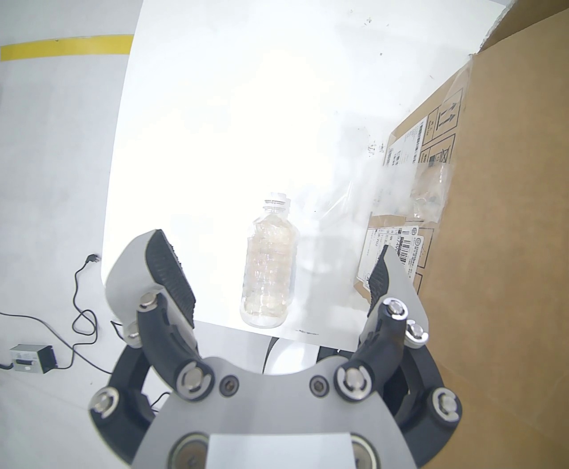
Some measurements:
Tell me: the point at (178, 224) or the point at (80, 315), which is nearer the camera?
the point at (178, 224)
I need to know which of the point at (239, 391) and the point at (78, 32) is farther from the camera.
the point at (78, 32)
Give the depth of the point at (170, 181) relative to the camera.
0.332 meters
Need depth of the point at (152, 180) from the camera.
0.334 meters
Could you estimate how far the point at (365, 164) is from the camera?
0.311 meters
